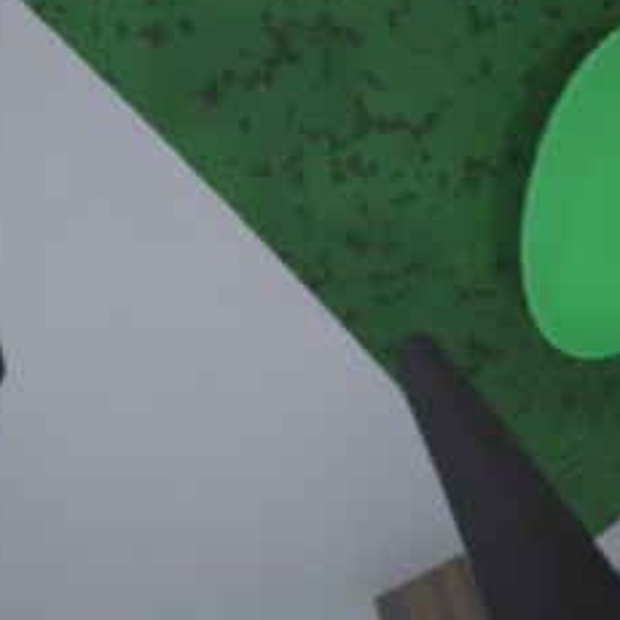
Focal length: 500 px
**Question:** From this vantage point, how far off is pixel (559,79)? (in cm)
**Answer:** Approx. 17.9 cm.

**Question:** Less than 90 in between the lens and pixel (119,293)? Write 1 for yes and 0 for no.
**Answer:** 1

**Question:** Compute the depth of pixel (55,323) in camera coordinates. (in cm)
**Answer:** Approx. 119.5 cm.

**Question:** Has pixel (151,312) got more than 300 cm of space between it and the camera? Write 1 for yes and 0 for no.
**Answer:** 0

